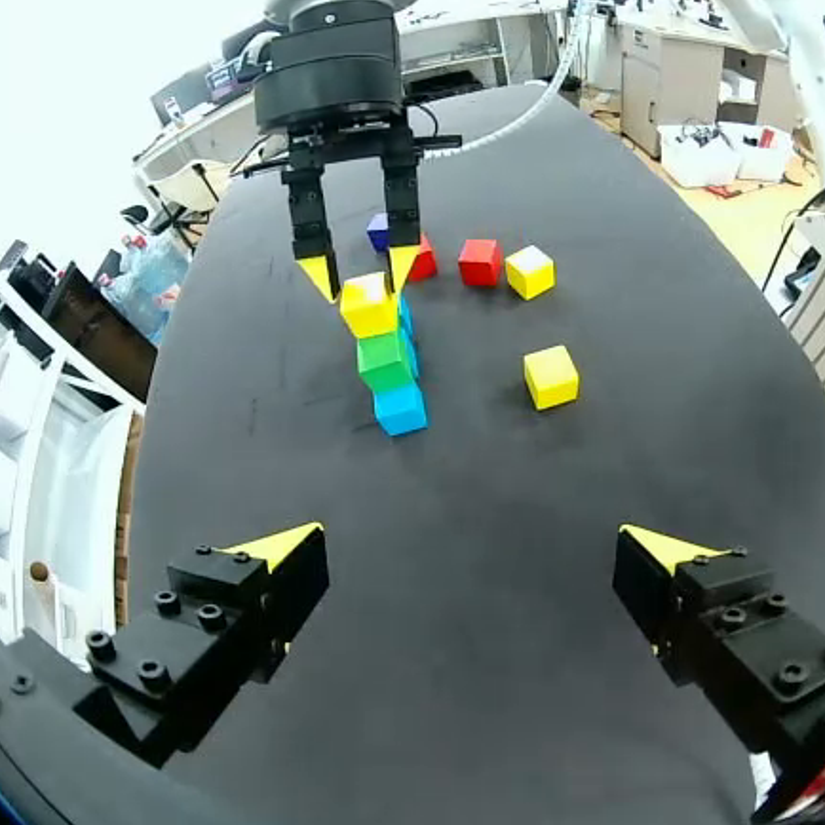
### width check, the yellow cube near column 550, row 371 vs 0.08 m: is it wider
No

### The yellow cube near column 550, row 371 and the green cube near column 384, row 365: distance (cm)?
11.1 cm

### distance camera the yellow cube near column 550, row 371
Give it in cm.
26.8 cm

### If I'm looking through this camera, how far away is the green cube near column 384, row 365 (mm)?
260 mm

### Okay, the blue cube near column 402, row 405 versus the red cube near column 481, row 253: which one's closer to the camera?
The blue cube

